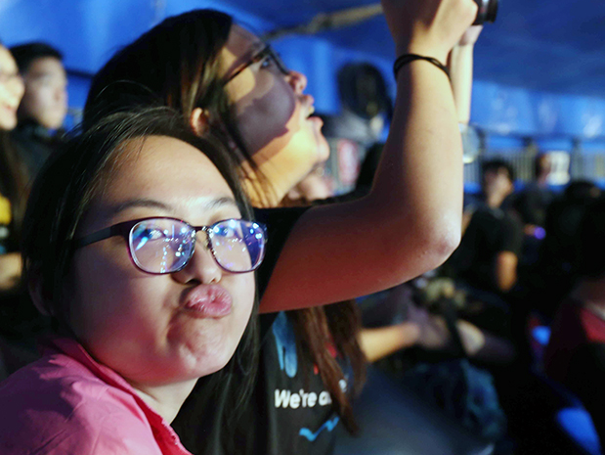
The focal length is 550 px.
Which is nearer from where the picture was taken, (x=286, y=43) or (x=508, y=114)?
(x=286, y=43)

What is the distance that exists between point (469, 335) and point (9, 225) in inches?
72.5

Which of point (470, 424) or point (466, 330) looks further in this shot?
point (466, 330)

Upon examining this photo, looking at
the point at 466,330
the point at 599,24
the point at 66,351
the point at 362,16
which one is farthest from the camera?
the point at 599,24

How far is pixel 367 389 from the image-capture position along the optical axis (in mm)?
1480

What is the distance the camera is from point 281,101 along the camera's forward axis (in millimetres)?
1017

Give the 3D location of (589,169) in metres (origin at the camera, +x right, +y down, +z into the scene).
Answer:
(5.66, -1.14, 10.97)

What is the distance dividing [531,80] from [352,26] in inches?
168

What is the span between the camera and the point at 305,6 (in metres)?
4.28

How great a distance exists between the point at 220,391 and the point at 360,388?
0.45m

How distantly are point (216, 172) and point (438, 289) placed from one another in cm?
167

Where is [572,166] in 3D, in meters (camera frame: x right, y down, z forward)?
(5.08, -1.15, 10.48)

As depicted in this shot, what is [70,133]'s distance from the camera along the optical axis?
0.89 meters

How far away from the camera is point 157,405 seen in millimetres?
713

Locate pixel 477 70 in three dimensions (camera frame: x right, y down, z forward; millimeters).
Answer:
(2276, -2037, 7154)

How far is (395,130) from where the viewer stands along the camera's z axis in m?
0.75

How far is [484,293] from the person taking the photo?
3249mm

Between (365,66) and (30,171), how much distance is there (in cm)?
420

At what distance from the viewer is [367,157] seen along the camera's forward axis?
2.74m

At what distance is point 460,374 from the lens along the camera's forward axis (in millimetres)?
1875

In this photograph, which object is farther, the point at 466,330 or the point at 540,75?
the point at 540,75

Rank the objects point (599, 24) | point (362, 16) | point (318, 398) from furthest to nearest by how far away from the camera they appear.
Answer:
point (599, 24) > point (362, 16) > point (318, 398)

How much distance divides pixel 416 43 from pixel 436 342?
1445 mm
